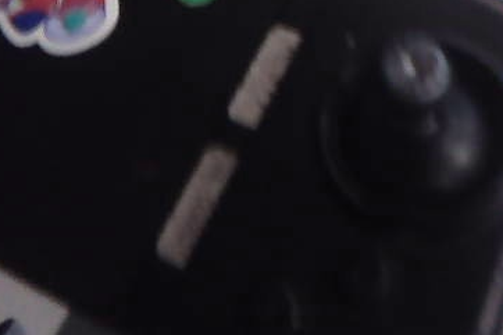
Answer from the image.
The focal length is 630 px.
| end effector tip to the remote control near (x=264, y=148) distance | 1 inch |
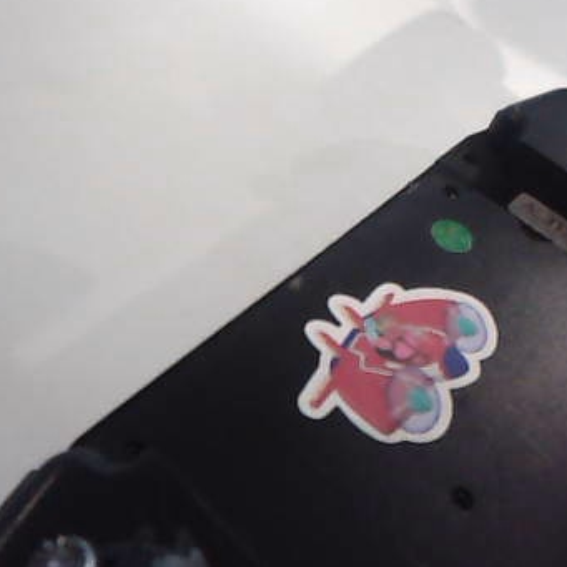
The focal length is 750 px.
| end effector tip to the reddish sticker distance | 3 inches |
